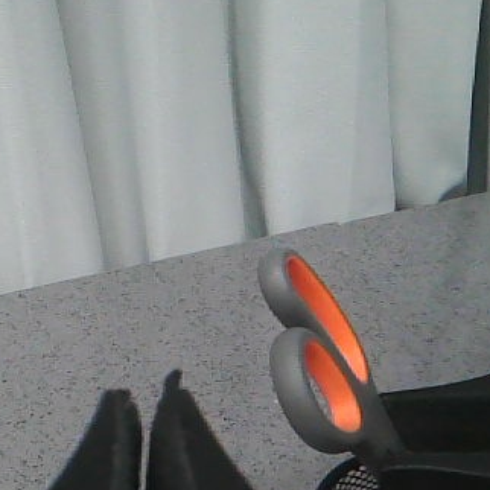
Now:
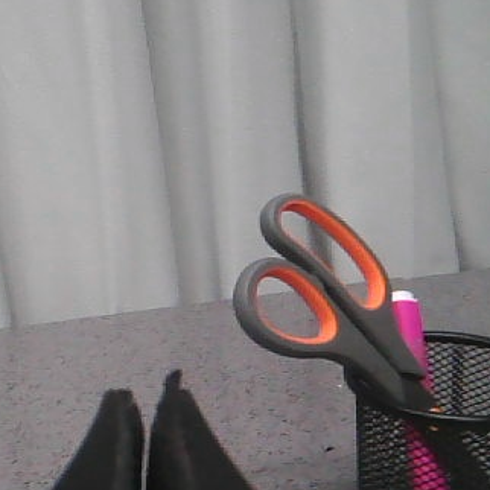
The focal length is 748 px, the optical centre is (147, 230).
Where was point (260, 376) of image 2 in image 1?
[195, 389]
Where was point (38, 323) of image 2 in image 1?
out of view
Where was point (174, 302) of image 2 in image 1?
[98, 268]
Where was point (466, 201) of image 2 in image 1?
[407, 133]
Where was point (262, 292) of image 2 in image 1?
[192, 250]
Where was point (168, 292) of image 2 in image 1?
[91, 260]
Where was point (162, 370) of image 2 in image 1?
[88, 381]
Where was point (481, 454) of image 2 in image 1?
out of view
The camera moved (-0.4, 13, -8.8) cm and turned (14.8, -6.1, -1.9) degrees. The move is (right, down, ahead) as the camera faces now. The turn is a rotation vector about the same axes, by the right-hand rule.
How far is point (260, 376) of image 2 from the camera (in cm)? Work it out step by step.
Same point in image 1: (195, 389)
Lens distortion: small
Corrected for the turn = (195, 389) rotated by (-14.8, 6.1, 1.9) degrees = (276, 615)
Shift in y = 615 − 376 = 239 px
Pixels from centre = 615 − 230 = 385 px
Depth = (focal length × move down − pixels from centre × move ahead) ÷ shift = (748 × 13 − 385 × (-8.8)) ÷ 239 = (9724 − (-3388)) ÷ 239 = 13112 ÷ 239 = 54.9 cm
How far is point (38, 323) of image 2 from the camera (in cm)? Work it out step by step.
Same point in image 1: out of view, so can't triangulate
Depth ≈ 70.6 cm
